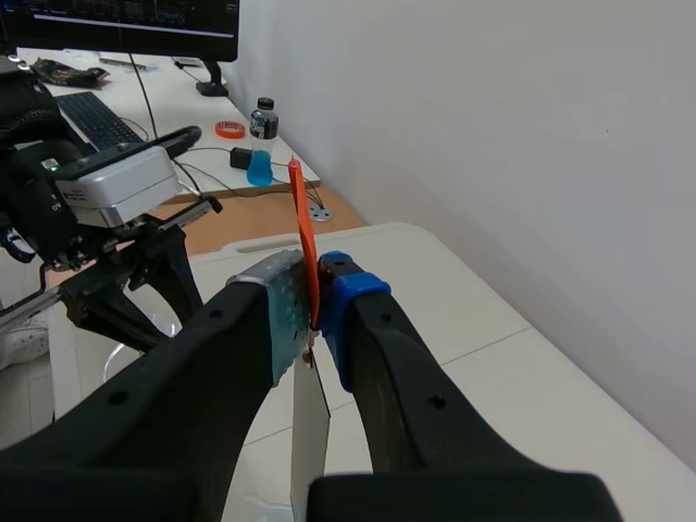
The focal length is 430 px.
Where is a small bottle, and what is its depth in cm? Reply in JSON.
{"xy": [259, 152], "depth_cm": 108.7}
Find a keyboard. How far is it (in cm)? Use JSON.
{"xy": [92, 115], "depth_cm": 120.9}
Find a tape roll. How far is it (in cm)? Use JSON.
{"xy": [226, 129], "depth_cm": 131.6}
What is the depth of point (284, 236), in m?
0.639
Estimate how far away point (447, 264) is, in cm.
65.5
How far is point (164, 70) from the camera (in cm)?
164.3
